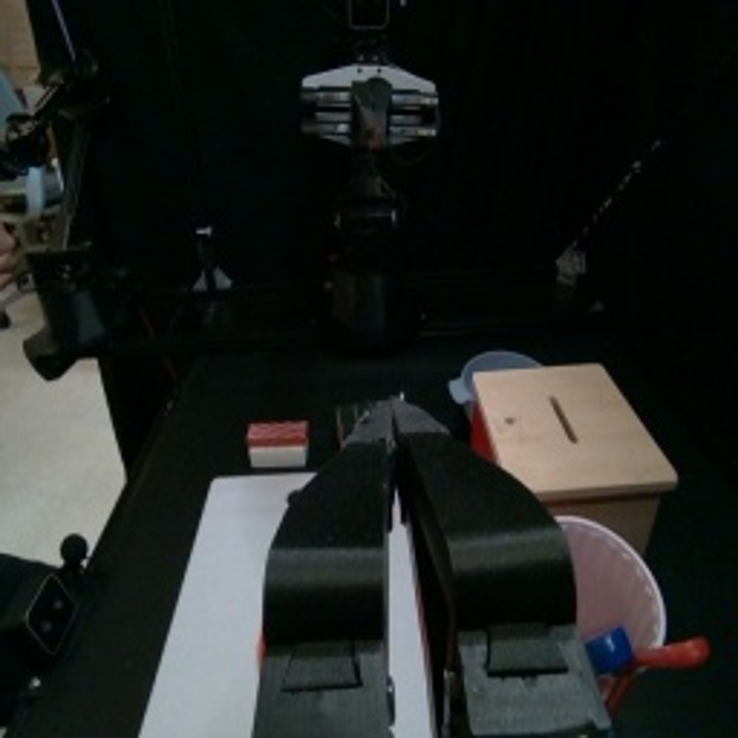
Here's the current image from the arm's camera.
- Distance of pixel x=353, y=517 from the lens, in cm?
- Approx. 8.2 centimetres.
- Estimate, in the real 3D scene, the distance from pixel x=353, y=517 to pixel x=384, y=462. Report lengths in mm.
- Approx. 21 millimetres.
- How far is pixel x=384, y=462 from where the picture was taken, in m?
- Approx. 0.101 metres.
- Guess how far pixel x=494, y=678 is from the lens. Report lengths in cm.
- Approx. 6.7 centimetres.
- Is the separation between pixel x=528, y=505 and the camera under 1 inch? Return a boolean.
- False
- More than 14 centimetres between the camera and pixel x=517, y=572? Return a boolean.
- False
